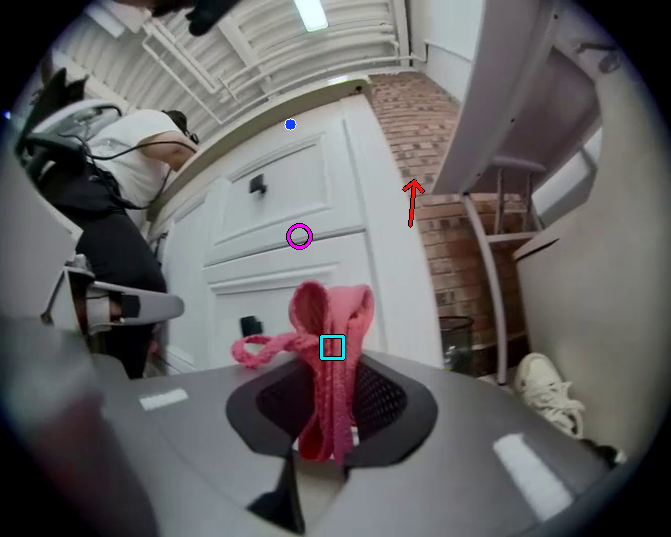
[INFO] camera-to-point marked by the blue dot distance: 25.2 cm
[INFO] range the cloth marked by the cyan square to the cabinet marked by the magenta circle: 13.9 cm
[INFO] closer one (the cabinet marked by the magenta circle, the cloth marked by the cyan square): the cloth
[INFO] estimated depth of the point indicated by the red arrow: 66.3 cm
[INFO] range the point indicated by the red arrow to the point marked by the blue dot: 63.4 cm
